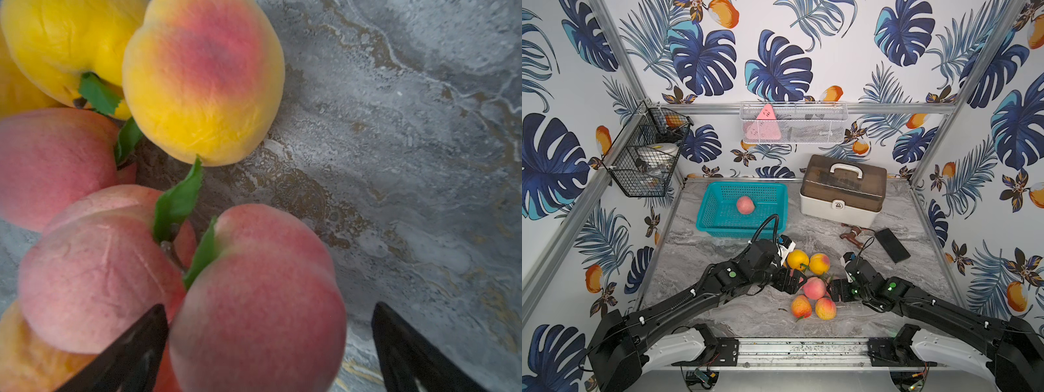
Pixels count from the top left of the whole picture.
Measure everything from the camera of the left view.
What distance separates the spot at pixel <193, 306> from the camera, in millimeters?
78 millimeters
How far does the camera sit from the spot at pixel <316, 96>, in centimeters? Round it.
14 centimeters
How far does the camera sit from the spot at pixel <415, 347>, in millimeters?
68 millimeters
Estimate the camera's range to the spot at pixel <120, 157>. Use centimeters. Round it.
15 centimeters
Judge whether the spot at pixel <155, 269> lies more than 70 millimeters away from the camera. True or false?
true
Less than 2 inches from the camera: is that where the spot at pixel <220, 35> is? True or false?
false
